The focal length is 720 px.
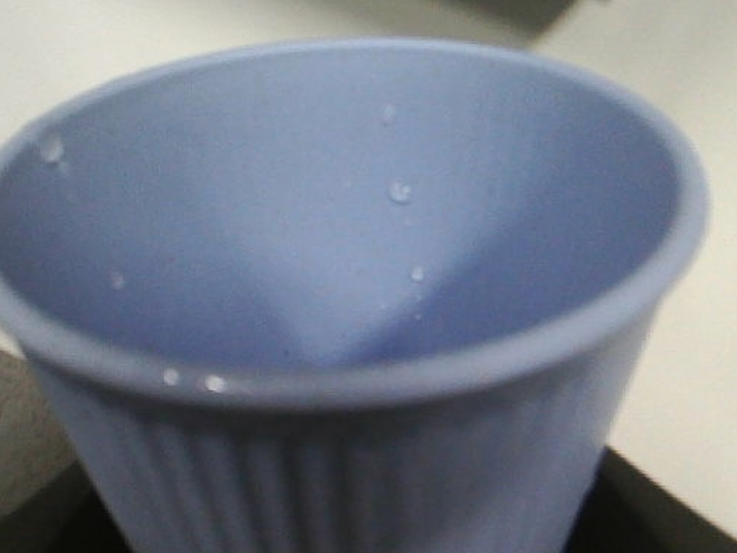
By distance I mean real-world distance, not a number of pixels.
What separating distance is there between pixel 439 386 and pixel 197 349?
7.4 cm

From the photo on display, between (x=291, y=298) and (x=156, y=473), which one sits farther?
(x=291, y=298)

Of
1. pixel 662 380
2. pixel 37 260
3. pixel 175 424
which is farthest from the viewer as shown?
pixel 662 380

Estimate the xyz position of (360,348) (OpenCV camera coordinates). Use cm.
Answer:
(-0.2, 1.4, 14.2)

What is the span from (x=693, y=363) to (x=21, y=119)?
351mm

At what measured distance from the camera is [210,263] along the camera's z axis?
0.125 m

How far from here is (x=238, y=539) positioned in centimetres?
7.3

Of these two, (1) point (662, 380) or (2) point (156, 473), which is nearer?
(2) point (156, 473)

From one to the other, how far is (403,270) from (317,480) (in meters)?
0.072

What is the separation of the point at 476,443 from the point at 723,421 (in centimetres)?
32.0

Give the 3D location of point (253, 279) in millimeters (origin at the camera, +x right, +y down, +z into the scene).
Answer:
(-21, 1, 132)

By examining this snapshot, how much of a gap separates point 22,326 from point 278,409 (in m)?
0.028

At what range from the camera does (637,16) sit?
0.934 ft

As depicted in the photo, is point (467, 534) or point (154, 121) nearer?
point (467, 534)

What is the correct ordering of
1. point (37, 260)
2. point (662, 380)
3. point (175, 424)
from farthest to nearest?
point (662, 380) → point (37, 260) → point (175, 424)

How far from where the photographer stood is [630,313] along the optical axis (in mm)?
70

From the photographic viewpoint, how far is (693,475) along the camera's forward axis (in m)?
0.359

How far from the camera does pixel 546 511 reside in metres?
0.085

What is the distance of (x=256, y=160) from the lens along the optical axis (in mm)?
124

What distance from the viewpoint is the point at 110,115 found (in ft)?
0.357

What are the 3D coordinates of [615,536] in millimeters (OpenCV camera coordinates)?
(31, 33, 92)

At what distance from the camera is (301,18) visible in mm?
321
